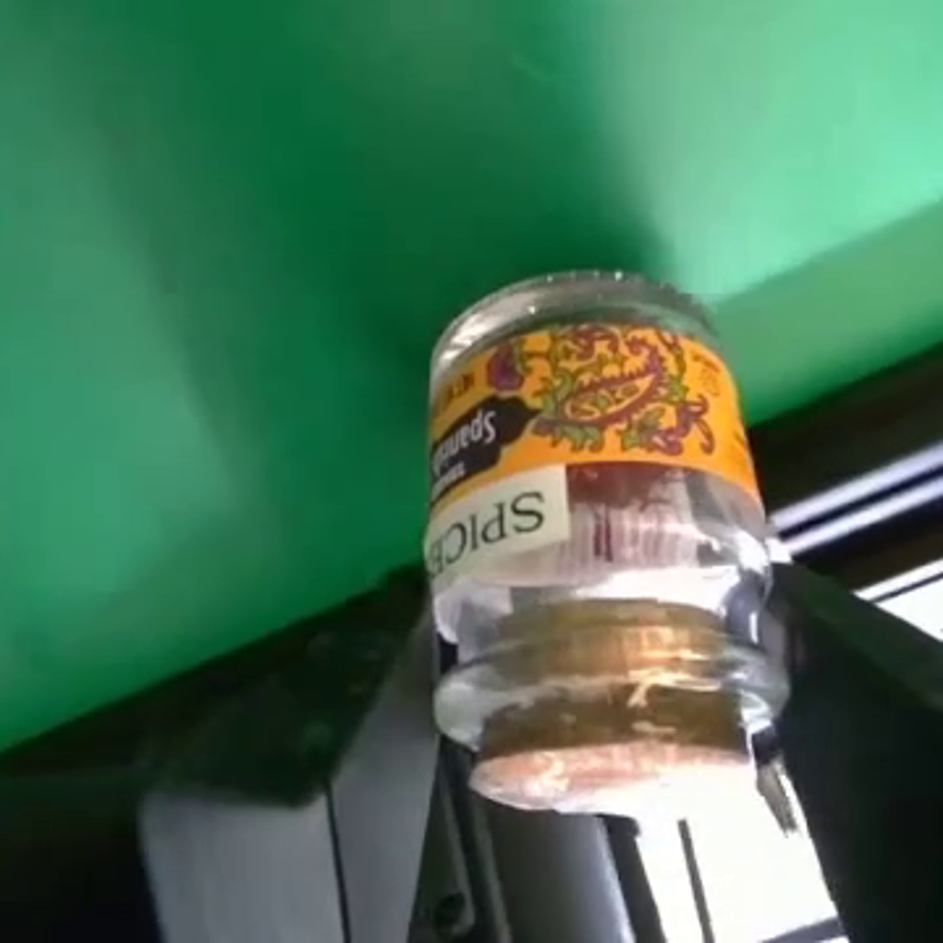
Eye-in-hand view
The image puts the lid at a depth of 8 cm.
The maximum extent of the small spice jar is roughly 7 cm.
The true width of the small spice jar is 4 cm.
